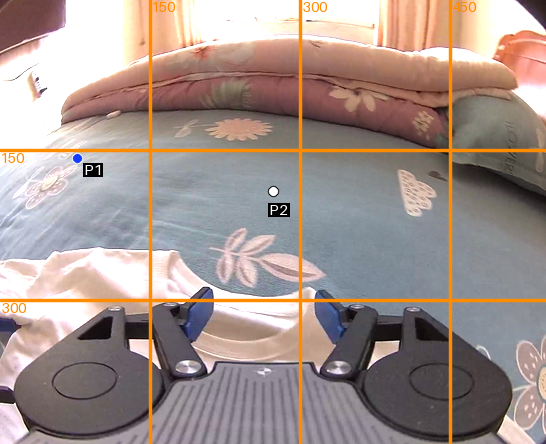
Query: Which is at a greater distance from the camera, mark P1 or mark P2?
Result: Mark P1
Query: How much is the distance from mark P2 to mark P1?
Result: About 530 mm
